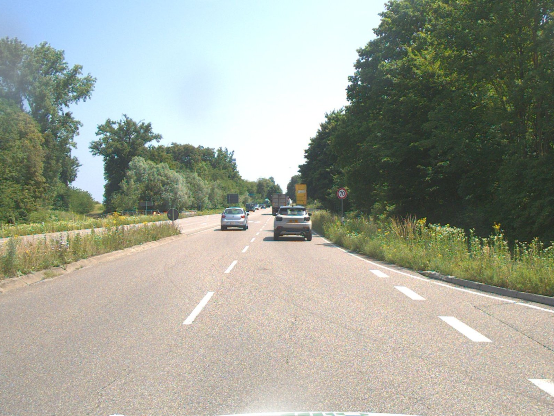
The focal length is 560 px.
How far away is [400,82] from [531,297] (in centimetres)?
2232

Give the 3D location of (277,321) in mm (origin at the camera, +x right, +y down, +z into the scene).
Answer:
(5, 1482, 7704)

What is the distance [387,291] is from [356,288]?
2.05 feet

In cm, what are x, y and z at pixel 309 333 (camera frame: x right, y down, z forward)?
(41, 151, 707)

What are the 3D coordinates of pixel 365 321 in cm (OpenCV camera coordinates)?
(122, 150, 772)

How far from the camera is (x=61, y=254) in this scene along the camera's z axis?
13411 mm

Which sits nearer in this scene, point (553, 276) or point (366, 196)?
point (553, 276)

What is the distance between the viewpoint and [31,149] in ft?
248

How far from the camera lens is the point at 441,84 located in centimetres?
2504

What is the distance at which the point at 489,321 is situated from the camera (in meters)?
7.82

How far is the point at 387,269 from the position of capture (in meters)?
14.3

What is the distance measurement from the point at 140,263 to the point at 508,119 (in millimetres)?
17046

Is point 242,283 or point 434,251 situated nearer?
point 242,283

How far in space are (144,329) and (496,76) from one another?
18201 mm

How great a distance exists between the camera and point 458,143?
22.5 meters

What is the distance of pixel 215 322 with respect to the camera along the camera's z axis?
7.68 meters

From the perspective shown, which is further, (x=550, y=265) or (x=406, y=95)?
(x=406, y=95)

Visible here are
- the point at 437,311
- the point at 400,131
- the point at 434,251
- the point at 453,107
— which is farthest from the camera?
the point at 400,131

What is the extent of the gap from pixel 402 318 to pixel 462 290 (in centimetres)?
329

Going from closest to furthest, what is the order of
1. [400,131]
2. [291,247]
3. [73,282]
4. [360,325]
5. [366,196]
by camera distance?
[360,325]
[73,282]
[291,247]
[400,131]
[366,196]

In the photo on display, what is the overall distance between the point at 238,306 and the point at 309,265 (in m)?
6.53

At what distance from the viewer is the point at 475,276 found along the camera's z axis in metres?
11.3

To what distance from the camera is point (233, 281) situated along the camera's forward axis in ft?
38.6
